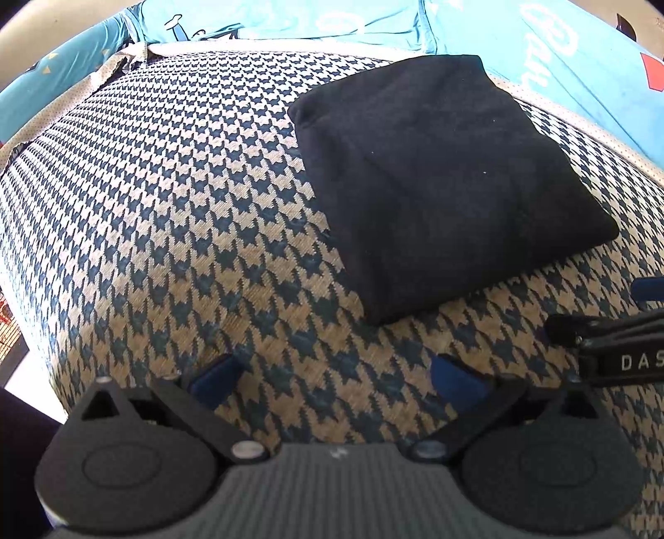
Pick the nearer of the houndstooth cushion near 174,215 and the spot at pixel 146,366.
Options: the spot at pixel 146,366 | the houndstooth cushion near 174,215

the spot at pixel 146,366

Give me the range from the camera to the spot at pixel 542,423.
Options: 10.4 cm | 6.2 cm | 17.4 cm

6.2 cm

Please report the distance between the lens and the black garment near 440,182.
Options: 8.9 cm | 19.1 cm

19.1 cm

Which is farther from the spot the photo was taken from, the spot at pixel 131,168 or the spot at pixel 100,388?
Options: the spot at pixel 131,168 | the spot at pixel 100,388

the spot at pixel 131,168

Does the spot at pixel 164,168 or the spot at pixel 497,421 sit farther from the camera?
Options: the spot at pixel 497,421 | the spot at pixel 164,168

the spot at pixel 164,168

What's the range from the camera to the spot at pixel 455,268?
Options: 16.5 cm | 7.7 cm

16.5 cm

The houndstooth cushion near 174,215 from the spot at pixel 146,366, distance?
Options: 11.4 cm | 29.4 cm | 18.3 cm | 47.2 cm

11.4 cm

